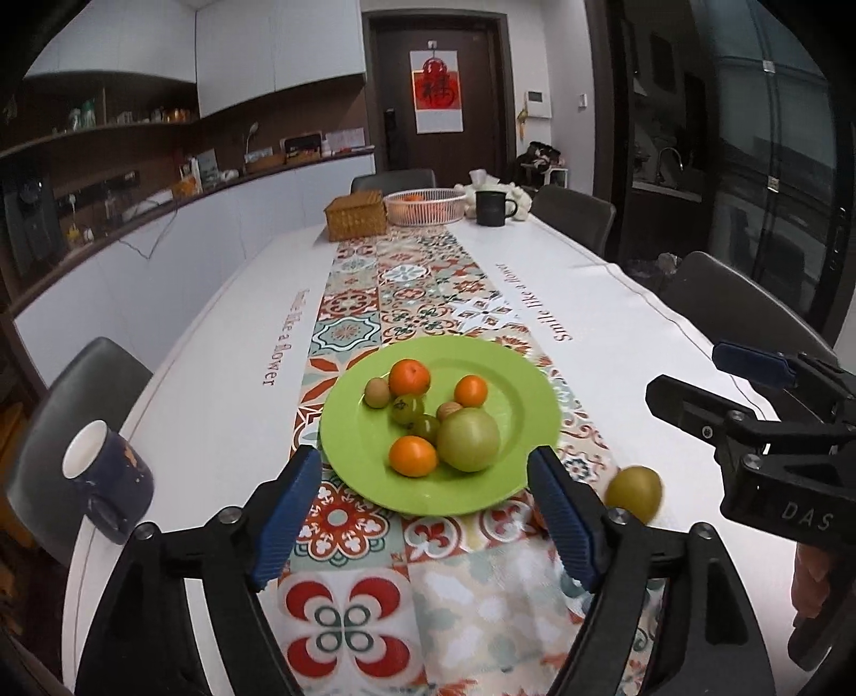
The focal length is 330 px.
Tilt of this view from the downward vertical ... 55°
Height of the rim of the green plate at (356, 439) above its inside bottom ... 1.6 cm
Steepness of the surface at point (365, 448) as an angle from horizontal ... 22°
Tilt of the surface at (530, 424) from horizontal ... 20°
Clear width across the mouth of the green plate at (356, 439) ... 19.7 cm
